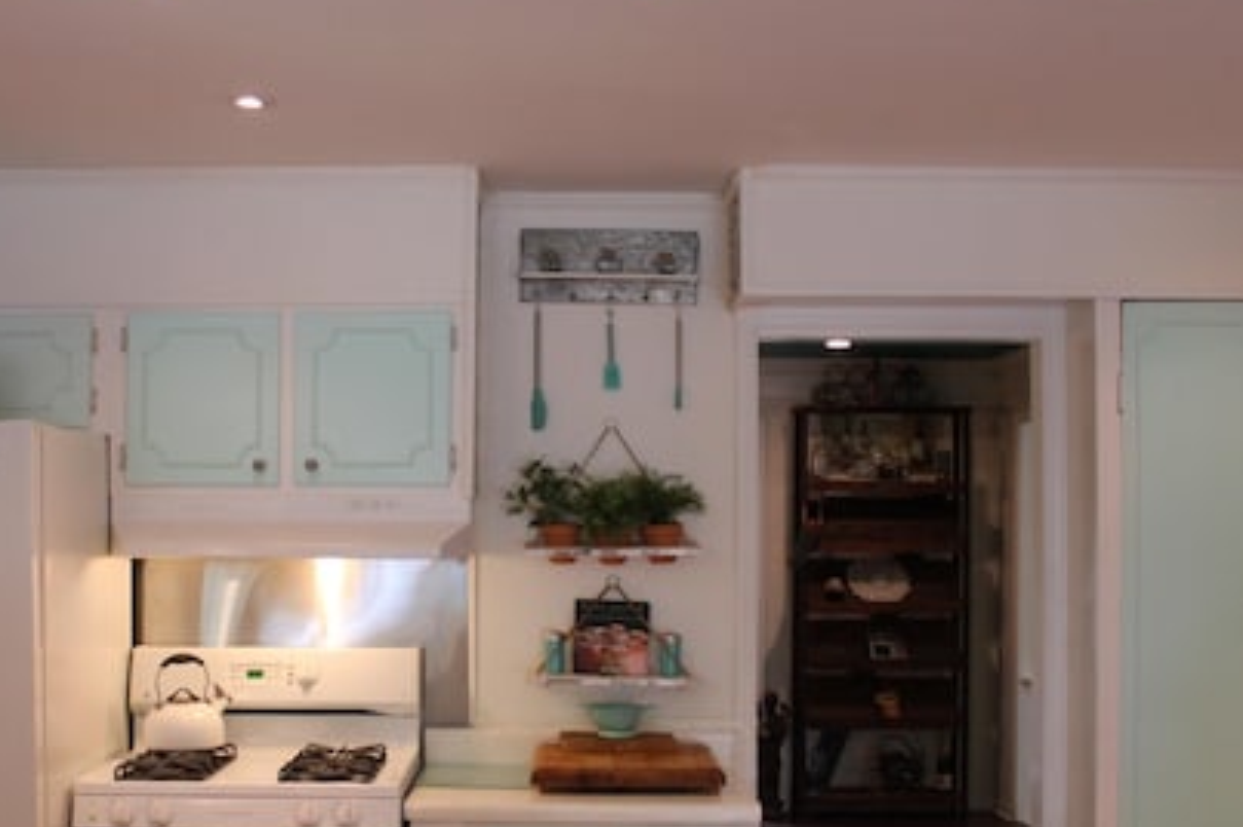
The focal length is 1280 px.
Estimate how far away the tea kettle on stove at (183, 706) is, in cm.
335.2
